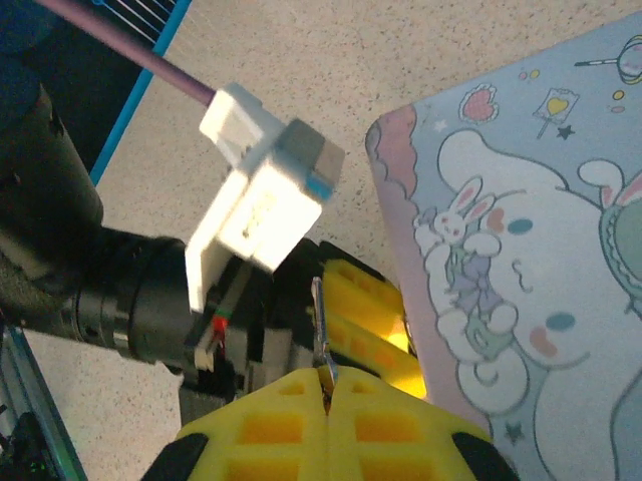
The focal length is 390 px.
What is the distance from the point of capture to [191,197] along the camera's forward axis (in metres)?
0.429

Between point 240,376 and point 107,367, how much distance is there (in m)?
0.348

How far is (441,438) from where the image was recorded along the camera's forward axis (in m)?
0.061

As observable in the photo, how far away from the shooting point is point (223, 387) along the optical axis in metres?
0.147

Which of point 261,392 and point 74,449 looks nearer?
point 261,392

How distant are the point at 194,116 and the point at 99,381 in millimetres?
322

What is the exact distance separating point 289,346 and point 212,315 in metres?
0.032

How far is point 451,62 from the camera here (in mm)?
285

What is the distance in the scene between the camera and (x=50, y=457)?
425mm

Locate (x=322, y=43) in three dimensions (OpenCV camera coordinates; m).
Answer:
(0.000, -0.196, 0.380)

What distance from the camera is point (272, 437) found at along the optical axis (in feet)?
0.239

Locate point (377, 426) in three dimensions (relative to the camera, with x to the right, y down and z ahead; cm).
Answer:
(1.0, 3.4, 7.2)

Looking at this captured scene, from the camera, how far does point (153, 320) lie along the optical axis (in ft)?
0.536

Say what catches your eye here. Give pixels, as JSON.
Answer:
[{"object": "key", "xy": [318, 321]}]

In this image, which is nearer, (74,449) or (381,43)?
(381,43)

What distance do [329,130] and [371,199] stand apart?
0.086 metres

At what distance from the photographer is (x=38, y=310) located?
0.545ft

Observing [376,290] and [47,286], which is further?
[376,290]
